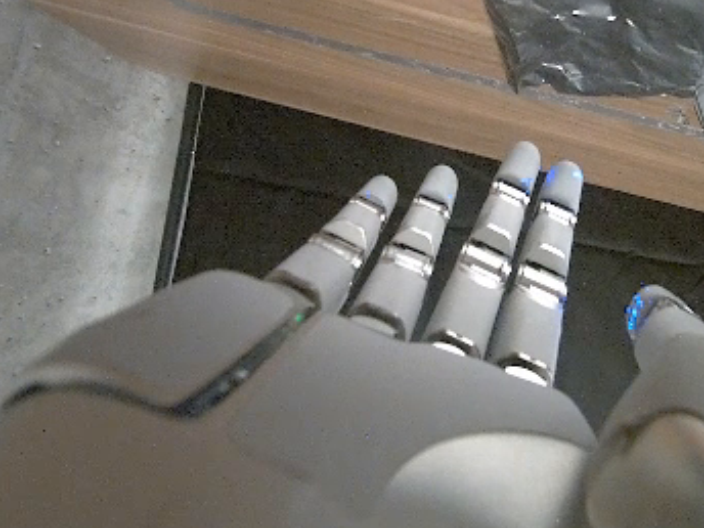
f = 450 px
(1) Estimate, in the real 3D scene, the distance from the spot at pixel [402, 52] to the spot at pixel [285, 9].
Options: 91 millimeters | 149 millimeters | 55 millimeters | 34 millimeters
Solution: 91 millimeters
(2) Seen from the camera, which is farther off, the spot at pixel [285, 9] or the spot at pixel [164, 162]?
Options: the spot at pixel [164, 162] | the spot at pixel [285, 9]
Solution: the spot at pixel [164, 162]
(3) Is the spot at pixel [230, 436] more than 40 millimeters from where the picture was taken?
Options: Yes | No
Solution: Yes
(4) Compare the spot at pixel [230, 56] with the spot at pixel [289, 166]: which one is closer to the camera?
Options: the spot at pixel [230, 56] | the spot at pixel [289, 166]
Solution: the spot at pixel [230, 56]
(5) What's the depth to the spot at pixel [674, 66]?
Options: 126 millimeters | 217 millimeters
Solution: 217 millimeters
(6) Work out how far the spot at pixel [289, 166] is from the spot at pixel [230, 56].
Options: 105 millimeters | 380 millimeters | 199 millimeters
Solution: 199 millimeters
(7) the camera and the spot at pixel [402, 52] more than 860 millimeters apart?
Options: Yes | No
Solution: No
